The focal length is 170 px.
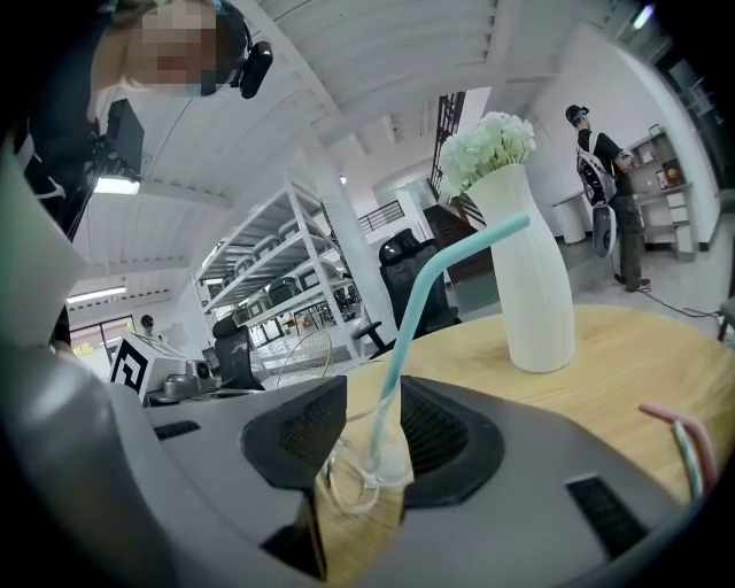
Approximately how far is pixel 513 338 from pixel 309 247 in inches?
49.24

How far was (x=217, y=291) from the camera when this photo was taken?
1766 millimetres

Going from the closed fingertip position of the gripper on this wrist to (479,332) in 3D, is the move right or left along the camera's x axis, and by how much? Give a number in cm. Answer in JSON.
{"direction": "right", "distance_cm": 23.4}

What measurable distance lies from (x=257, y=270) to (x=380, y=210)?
245.71 inches

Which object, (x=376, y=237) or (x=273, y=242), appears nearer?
(x=273, y=242)

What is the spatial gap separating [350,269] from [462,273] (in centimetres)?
309.9

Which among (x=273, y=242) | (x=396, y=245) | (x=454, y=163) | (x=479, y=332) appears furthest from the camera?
(x=273, y=242)

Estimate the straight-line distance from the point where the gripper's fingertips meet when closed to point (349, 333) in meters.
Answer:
1.16

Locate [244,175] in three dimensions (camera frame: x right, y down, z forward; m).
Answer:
(-1.641, -1.544, 1.727)

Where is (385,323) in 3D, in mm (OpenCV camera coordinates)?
(150, 285, 1595)

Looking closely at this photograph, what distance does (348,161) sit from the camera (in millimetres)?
5974

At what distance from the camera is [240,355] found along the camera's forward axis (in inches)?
46.71

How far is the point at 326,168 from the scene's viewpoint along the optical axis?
1530 mm

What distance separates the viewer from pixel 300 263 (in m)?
1.86

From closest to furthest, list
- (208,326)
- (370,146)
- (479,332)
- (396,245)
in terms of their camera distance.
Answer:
(479,332), (396,245), (208,326), (370,146)

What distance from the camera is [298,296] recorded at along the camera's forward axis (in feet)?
4.27

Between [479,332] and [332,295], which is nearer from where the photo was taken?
[479,332]

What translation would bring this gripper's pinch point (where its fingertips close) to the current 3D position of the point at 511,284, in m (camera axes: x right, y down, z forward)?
(0.179, -0.063, 0.069)

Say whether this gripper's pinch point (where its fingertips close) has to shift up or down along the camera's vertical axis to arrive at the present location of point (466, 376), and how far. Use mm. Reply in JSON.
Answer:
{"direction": "down", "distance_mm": 68}

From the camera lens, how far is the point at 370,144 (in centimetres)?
552.2

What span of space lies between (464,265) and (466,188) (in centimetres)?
408.7

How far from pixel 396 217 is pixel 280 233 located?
236.63 inches

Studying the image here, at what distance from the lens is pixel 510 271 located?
6.80 inches

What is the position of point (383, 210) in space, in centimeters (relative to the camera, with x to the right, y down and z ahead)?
(55.7, -332.0, 663.5)

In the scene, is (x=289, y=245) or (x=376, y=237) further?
(x=376, y=237)

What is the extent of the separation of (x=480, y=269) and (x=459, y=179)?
164.69 inches

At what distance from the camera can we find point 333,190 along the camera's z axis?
5.074 feet
